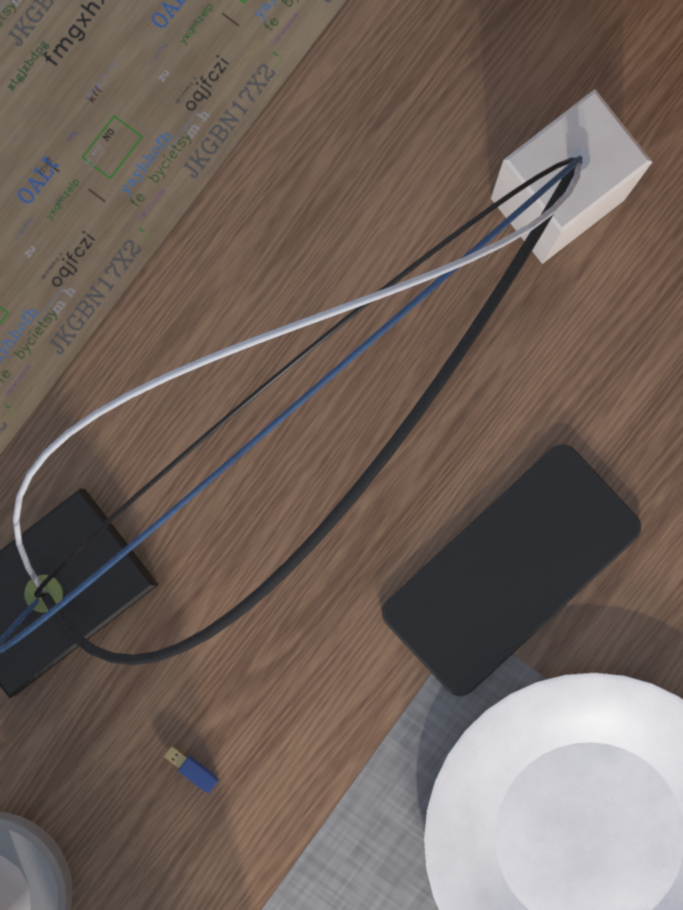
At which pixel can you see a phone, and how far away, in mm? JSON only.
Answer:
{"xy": [511, 570], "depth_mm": 1307}

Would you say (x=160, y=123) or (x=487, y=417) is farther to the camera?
(x=160, y=123)

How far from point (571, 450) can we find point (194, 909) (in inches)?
14.47

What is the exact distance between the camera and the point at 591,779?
1306mm

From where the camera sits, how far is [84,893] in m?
1.314

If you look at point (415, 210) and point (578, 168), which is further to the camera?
point (415, 210)

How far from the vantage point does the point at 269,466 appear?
4.332 ft

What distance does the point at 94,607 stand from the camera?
1.293 metres

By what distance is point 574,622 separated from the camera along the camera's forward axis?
1.313m

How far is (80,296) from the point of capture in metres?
2.012

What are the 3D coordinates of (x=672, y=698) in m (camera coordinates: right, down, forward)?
(0.201, 0.148, 1.286)

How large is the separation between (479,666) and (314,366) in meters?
0.212

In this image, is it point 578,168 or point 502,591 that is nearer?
point 578,168

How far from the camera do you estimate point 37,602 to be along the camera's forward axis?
4.226ft

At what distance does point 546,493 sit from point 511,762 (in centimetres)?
16.6

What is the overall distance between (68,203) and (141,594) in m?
0.802

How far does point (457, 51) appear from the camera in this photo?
1327 mm

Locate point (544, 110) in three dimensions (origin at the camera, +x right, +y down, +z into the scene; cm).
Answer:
(12.7, -21.5, 132.5)
